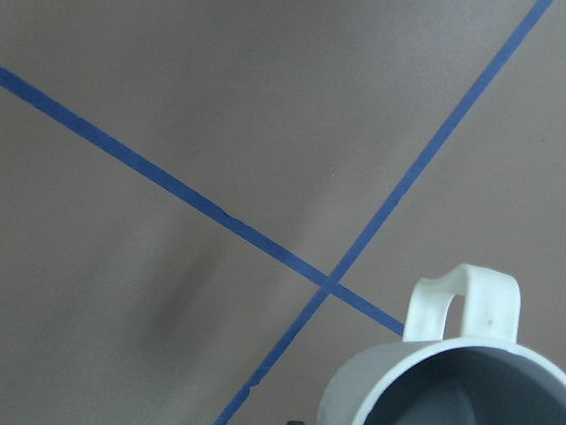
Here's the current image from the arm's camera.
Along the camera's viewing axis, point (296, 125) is 33.2 cm out.
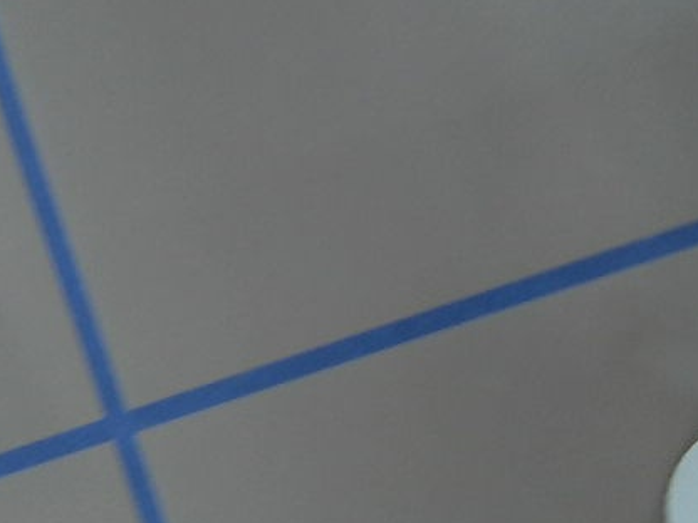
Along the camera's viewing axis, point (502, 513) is 32.1 cm out.
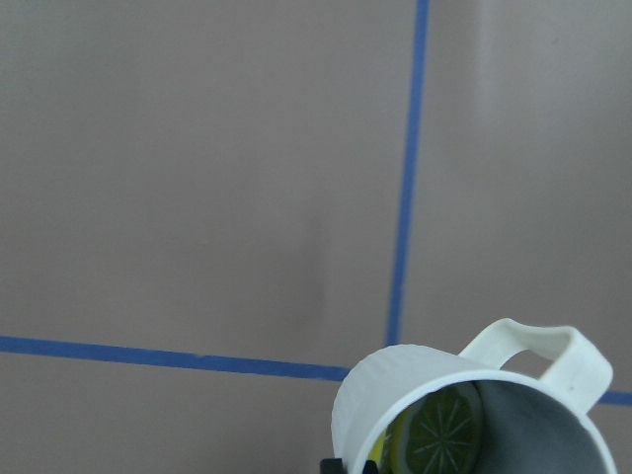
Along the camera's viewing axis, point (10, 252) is 31.7 cm out.
